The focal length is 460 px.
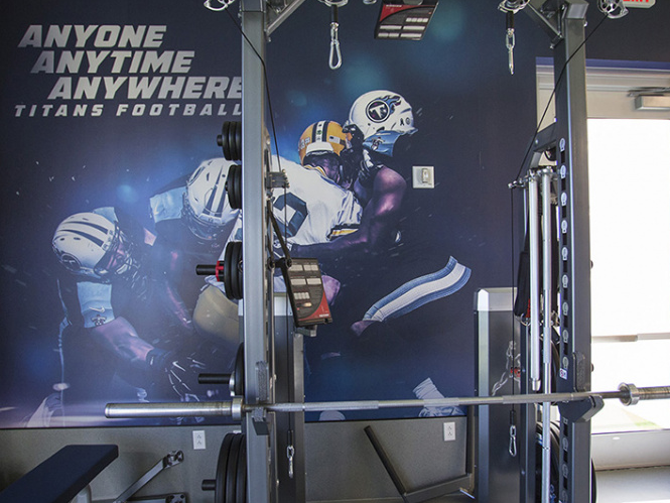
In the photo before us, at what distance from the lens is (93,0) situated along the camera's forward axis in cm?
283

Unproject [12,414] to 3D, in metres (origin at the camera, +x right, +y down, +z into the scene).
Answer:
(-1.93, 0.98, 2.76)

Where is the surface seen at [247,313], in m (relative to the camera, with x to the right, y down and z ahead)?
(-0.27, 0.20, 1.42)

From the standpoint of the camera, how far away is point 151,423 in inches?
109

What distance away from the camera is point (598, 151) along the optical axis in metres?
3.18

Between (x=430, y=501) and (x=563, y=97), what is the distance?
2339mm

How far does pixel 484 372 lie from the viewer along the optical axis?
2135 mm

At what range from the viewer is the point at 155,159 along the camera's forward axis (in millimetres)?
2823

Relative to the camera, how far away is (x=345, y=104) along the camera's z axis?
9.37ft

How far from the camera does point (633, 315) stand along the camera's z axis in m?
3.15

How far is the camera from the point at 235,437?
199 cm

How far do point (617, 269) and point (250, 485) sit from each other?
2895 millimetres

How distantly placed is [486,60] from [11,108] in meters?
2.91

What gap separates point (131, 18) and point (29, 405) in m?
2.40

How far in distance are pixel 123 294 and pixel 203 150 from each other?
3.27 feet

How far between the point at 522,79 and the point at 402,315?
66.3 inches

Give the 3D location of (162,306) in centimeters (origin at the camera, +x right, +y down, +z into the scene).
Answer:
(-105, 34, 281)

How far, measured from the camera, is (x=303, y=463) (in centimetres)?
219
